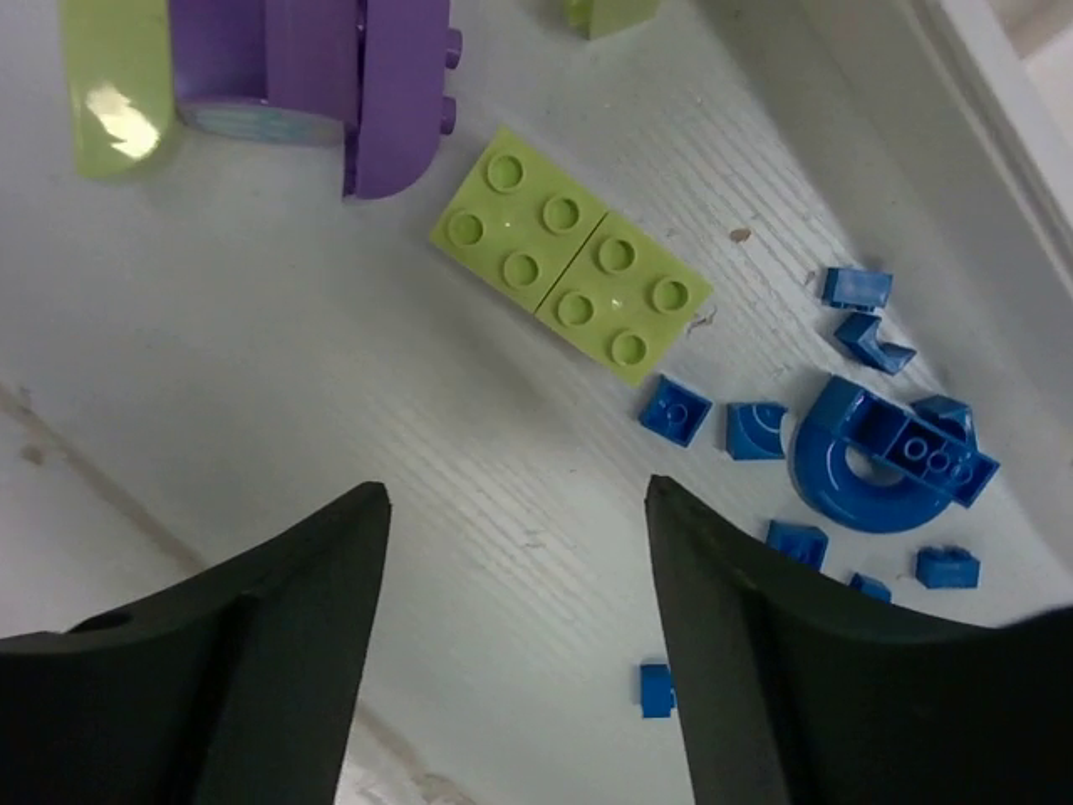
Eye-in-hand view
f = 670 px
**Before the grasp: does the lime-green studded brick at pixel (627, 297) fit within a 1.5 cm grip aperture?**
No

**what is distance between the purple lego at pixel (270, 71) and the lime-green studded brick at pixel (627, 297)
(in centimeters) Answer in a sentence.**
The estimated distance from the lime-green studded brick at pixel (627, 297) to the purple lego at pixel (270, 71) is 9.0 cm.

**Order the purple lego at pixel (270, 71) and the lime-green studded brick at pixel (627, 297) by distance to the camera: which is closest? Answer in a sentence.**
Between the purple lego at pixel (270, 71) and the lime-green studded brick at pixel (627, 297), the one more in the foreground is the purple lego.

